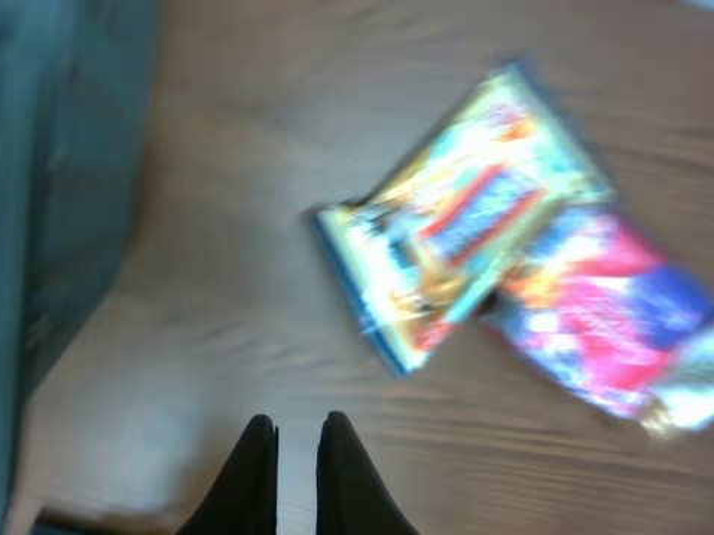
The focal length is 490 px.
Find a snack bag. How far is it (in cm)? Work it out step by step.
Pixel: (421, 242)
Edge pixels: (351, 302), (567, 132)
Apparent span = sqrt((567 - 351)^2 + (302 - 132)^2) = 275 px
Real span: about 21.3 cm
Distance from the camera = focal length * real span / apparent span = 490 * 21.3 / 275 = 38.0 cm
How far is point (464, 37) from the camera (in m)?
0.379
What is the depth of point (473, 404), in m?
0.423
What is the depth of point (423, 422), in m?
0.423
